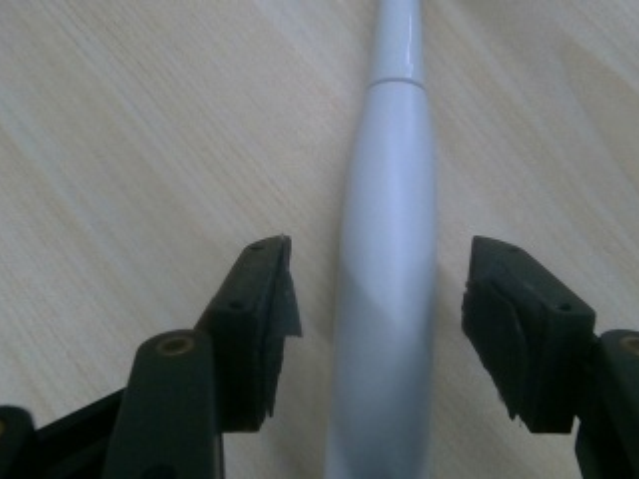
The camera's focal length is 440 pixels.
Input: Estimate how far from the lens the white electric toothbrush handle seen at column 386, row 260 is. Measure in inches.
Output: 3.6 in
Input: Please compute the straight-line distance between the white electric toothbrush handle seen at column 386, row 260 and point column 366, row 286. Measure in inches.
Output: 0.3 in
Input: At what distance from the camera does point column 636, row 120 appear (inches)?
Output: 5.2 in
